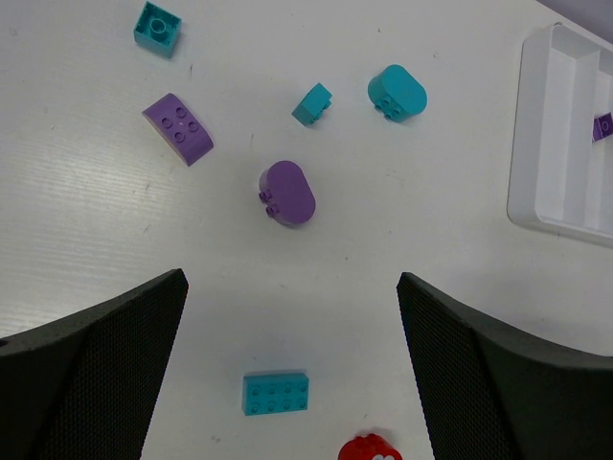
Input: The purple curved brick at [285, 192] — how far ahead of the fingertips along the approach axis (centimetres)? Return JSON.
Output: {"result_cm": 17.4}
Input: The teal rounded lego at [397, 95] — how far ahead of the fingertips along the approach axis (centimetres)? Return JSON.
Output: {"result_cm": 29.0}
Input: The teal brick at [275, 393] — how far ahead of the fingertips along the approach axis (centimetres)? Return JSON.
Output: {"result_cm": 2.7}
